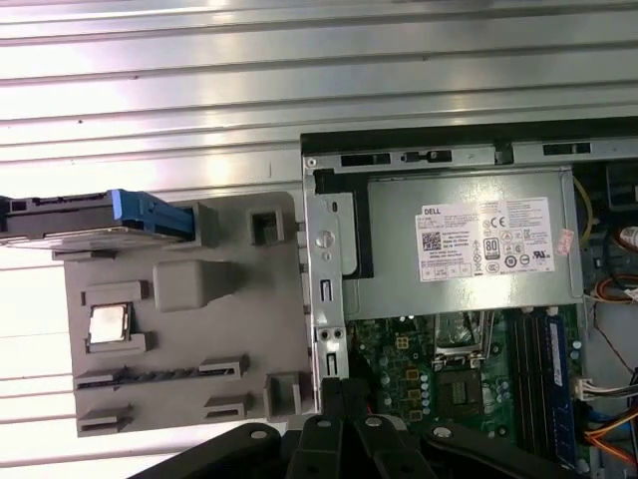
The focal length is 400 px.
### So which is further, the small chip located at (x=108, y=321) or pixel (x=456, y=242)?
The small chip located at (x=108, y=321) lies farther out.

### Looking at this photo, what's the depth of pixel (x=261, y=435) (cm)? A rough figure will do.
Maybe 11 cm.

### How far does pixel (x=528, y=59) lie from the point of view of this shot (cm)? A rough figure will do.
39 cm from the camera.

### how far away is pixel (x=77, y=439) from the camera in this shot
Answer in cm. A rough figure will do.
Pixel (x=77, y=439) sits about 37 cm away.

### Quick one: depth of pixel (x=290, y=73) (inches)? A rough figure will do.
Approximately 15 in.

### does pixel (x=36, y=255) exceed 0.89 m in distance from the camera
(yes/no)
No.

